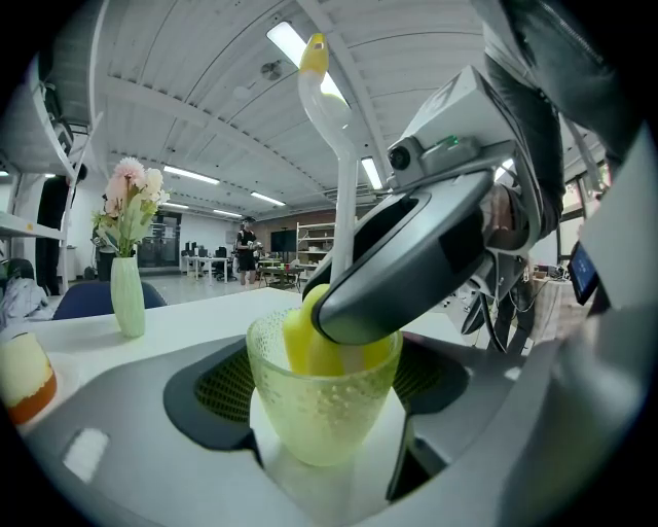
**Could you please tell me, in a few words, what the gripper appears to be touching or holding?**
A yellow object

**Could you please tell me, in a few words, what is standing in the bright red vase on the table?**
The vase is pale green; it holds flowers.

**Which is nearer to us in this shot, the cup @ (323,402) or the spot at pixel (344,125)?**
The cup @ (323,402).

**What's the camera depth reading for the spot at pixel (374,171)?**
2.54 metres.

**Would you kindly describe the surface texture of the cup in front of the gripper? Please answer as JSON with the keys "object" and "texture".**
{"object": "cup", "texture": "bumpy, with small raised dots"}

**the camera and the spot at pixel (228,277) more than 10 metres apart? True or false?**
False.

